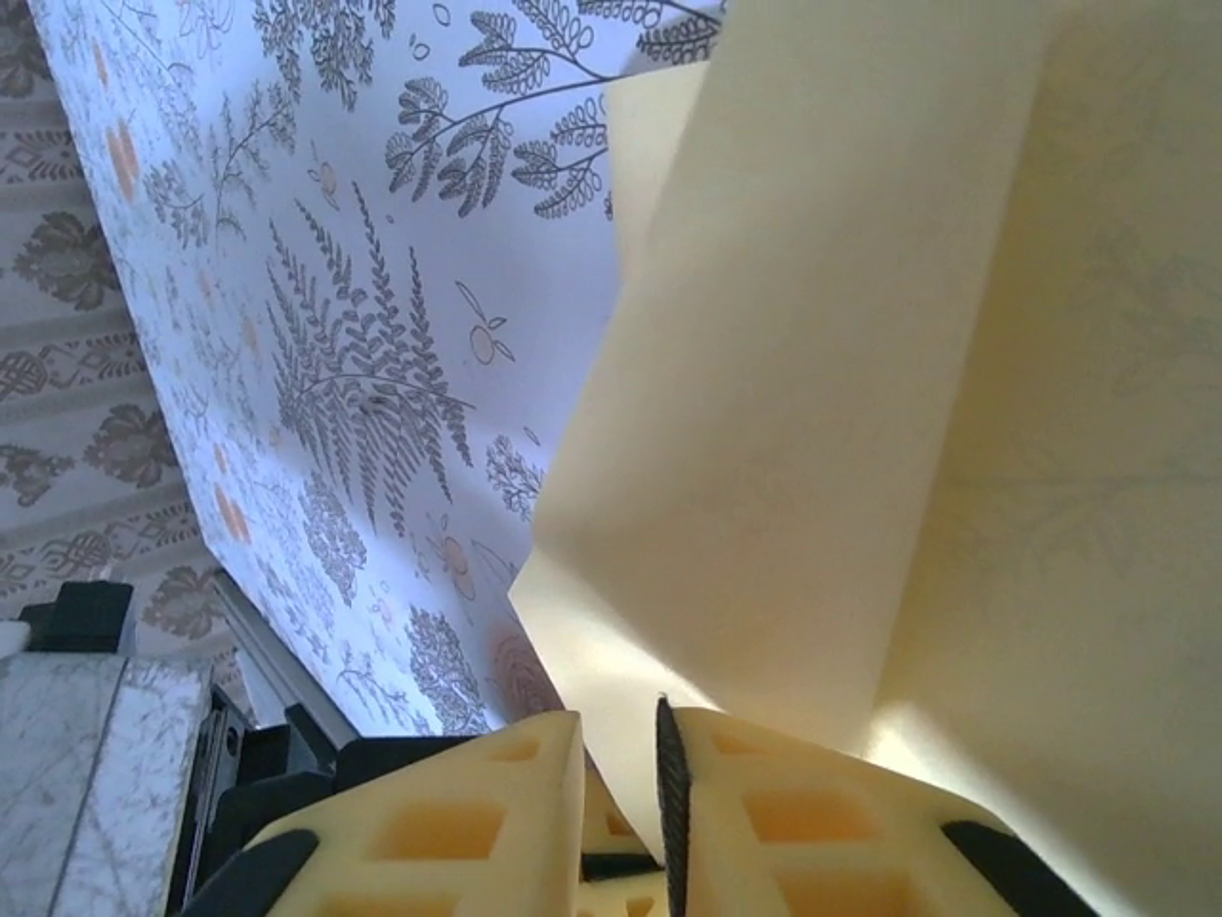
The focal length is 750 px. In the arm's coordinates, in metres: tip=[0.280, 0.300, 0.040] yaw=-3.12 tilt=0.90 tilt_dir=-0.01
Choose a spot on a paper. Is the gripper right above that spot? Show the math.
Paper: at (823, 384)
Where the gripper would land: (735, 674)
Offset right in the picture: about 0.007 m
Offset up in the picture: about 0.043 m
Picture right, in the arm's axes = (cos(yaw), sin(yaw)) = (cos(-3.12), sin(-3.12)) = (-1.000, -0.022)
Picture up, in the arm's axes = (-sin(yaw), cos(yaw)) = (0.022, -1.000)
Move = offset right * picture right + offset up * picture up = 0.007 * (-1.000, -0.022) + 0.043 * (0.022, -1.000) = (-0.006, -0.043) m
Goal = tip + move = (0.280, 0.300) + (-0.006, -0.043) = (0.274, 0.257) m
Distance to move = sqrt((-0.006)^2 + (-0.043)^2) = 0.043 m
Lined up (within 0.02 m)? 0.043 >= 0.02, so no
